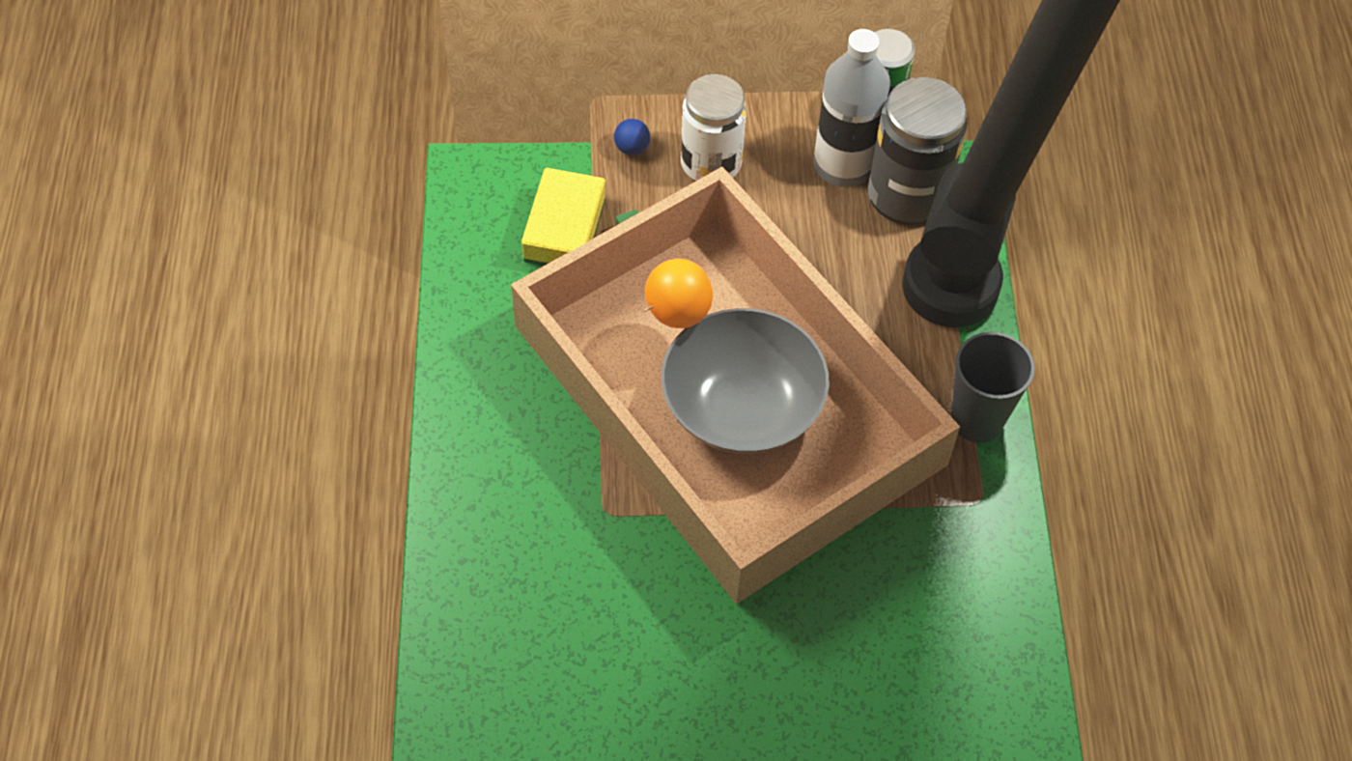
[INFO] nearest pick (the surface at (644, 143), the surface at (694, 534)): The surface at (694, 534)
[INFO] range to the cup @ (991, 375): 1.78 m
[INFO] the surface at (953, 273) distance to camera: 1.80 m
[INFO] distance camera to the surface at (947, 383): 1.83 m
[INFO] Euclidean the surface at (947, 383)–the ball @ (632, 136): 0.43 m
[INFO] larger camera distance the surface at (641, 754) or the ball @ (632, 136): The ball @ (632, 136)
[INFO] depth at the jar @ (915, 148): 1.82 m
